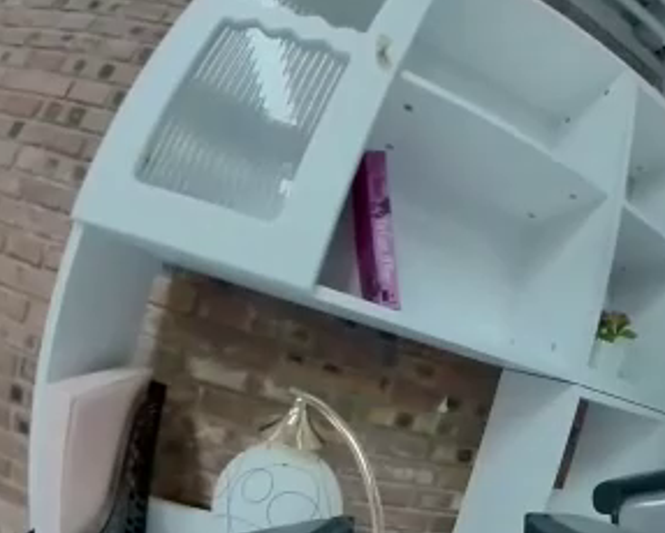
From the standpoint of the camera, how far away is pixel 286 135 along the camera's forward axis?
1.436 feet

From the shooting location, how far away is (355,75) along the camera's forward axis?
1.469ft

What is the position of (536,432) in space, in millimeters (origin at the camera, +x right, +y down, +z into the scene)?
(325, 268, 457)

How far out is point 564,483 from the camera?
599mm

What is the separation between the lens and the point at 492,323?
2.184 ft

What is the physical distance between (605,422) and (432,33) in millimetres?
963

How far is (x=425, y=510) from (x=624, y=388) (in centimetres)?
53.2

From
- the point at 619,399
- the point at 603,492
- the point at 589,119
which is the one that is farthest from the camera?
the point at 589,119

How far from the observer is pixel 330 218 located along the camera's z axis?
1.352 ft

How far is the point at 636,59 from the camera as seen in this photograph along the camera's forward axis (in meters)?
0.964

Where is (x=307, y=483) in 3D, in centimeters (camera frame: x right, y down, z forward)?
(-3.3, 19.6, 29.0)

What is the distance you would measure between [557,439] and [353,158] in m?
0.496

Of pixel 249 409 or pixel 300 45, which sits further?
pixel 249 409

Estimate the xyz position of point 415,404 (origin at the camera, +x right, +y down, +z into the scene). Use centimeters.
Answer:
(17.2, 29.9, 70.2)

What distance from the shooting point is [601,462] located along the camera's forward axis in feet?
1.723

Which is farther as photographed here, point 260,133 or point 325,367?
point 325,367

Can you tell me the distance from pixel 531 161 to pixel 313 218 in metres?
0.363

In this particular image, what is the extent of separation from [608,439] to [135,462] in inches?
36.49

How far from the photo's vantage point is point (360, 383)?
70.5 cm

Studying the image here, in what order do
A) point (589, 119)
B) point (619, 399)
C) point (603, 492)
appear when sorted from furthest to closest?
point (589, 119)
point (619, 399)
point (603, 492)

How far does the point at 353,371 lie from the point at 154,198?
0.485 meters

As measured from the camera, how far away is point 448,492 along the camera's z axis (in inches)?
26.28
